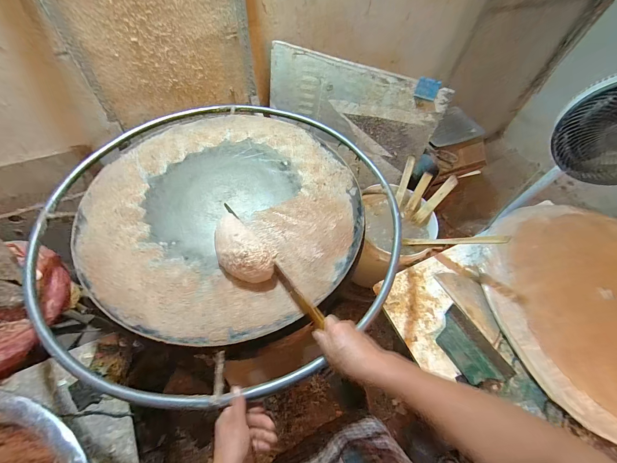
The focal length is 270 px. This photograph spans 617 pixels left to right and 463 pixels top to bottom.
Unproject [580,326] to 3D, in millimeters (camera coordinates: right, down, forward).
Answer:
(712, 249, 713)

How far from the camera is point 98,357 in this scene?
0.627 meters

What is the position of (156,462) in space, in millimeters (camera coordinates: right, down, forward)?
(-545, 829, 980)

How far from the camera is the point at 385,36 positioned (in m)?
1.102

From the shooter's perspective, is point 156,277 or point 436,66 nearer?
point 156,277

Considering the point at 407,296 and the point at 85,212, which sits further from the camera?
the point at 407,296

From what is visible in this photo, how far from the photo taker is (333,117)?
101.6 cm

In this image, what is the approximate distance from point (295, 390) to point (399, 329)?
0.723 m

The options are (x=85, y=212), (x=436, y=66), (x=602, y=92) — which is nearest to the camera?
(x=85, y=212)

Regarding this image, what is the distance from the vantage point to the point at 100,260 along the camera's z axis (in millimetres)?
544

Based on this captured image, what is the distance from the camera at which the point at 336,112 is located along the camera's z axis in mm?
996

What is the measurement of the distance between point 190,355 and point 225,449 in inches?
32.48

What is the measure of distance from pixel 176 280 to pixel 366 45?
112.1 centimetres

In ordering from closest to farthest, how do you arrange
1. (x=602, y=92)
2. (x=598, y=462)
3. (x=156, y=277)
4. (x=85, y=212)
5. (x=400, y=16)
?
1. (x=598, y=462)
2. (x=156, y=277)
3. (x=85, y=212)
4. (x=602, y=92)
5. (x=400, y=16)

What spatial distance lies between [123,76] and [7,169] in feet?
1.594

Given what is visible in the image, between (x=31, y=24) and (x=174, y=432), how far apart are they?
1.335m

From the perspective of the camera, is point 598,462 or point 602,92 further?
point 602,92

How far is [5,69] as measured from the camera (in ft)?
2.245

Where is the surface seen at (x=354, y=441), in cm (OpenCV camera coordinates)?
(10.3, 47.2, 61.3)

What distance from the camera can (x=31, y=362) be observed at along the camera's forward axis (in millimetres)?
627

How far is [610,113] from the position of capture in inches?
29.14

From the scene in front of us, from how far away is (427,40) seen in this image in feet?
3.891

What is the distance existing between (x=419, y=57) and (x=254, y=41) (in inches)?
30.98
